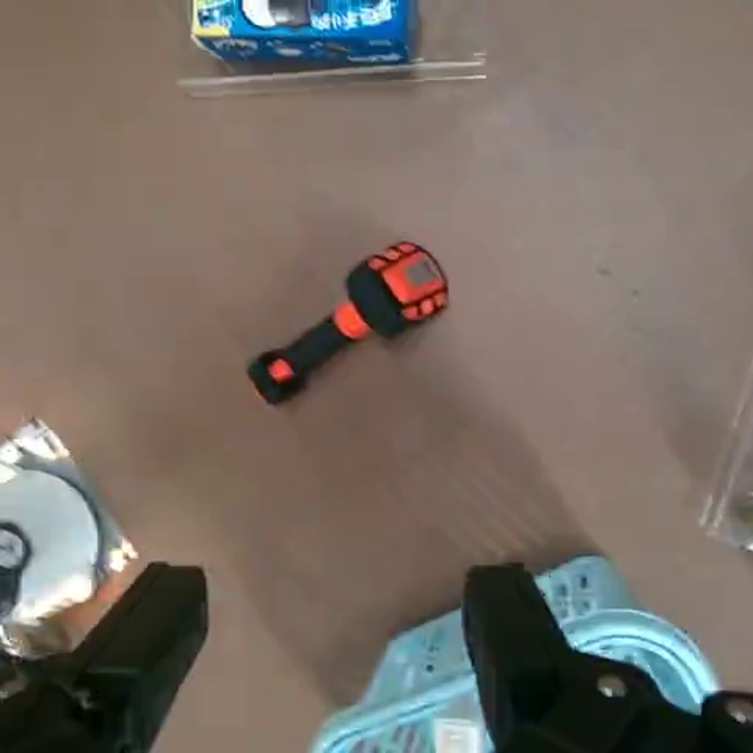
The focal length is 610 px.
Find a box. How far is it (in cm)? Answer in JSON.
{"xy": [327, 32], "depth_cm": 47.4}
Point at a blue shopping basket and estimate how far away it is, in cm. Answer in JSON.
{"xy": [421, 689], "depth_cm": 46.0}
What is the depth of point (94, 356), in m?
0.666
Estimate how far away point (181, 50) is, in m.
0.586
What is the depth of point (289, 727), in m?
0.700
